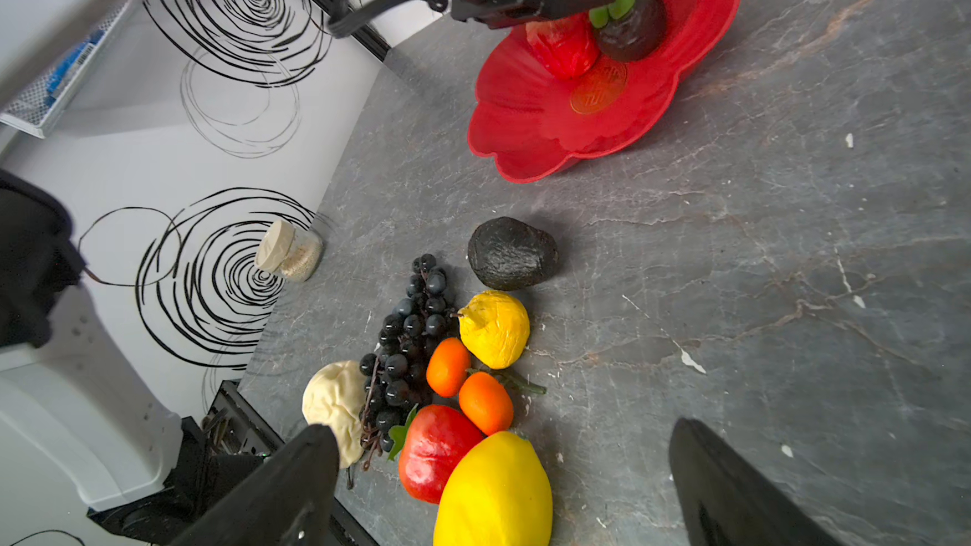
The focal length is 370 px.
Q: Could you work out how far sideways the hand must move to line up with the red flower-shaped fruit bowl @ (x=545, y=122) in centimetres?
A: right by 5.0 centimeters
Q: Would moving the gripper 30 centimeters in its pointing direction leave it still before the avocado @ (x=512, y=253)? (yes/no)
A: no
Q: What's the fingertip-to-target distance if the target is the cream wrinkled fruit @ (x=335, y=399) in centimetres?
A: about 30.2 centimeters
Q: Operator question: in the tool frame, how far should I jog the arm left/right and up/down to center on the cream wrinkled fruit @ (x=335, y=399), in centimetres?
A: left by 14.9 centimeters; down by 19.5 centimeters
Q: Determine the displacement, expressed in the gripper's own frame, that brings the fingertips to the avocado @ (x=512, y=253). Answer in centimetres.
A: right by 1.0 centimeters; down by 5.5 centimeters; forward by 18.0 centimeters
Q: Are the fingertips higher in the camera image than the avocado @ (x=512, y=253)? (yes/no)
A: no
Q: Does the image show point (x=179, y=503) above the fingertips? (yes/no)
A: no
